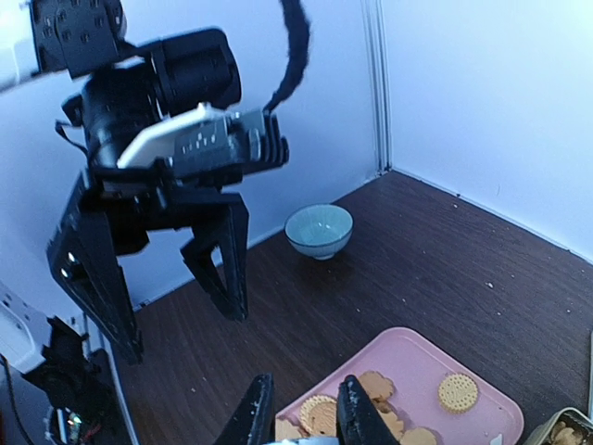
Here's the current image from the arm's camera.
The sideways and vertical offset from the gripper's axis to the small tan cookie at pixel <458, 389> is 18 centimetres to the right and 21 centimetres down.
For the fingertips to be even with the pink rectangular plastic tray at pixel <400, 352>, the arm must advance 20 centimetres.
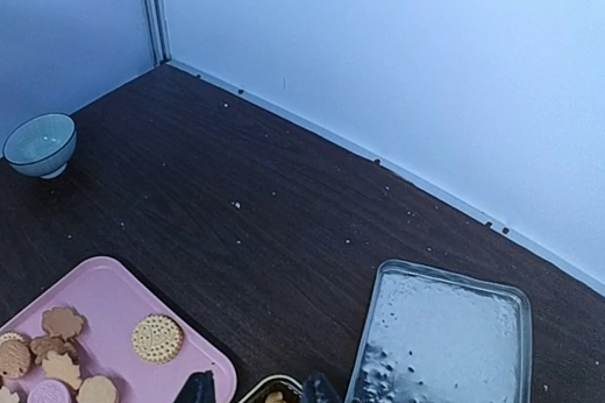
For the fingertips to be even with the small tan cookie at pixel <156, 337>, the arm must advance 19 centimetres.
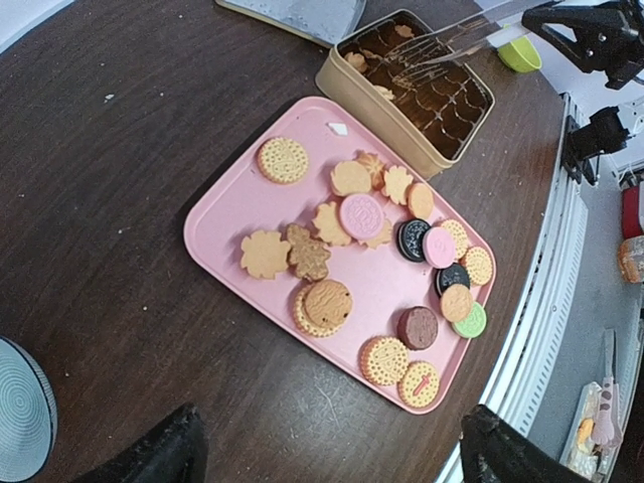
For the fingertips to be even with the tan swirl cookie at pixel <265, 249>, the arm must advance 19 centimetres.
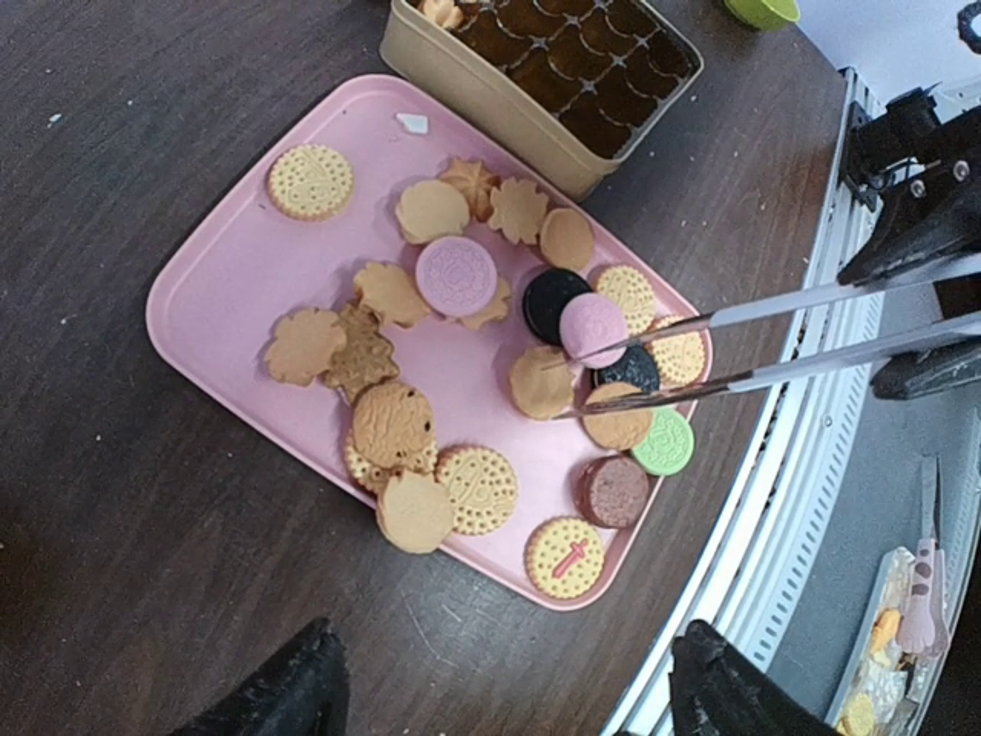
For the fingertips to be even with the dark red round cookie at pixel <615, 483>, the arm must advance 18 centimetres.
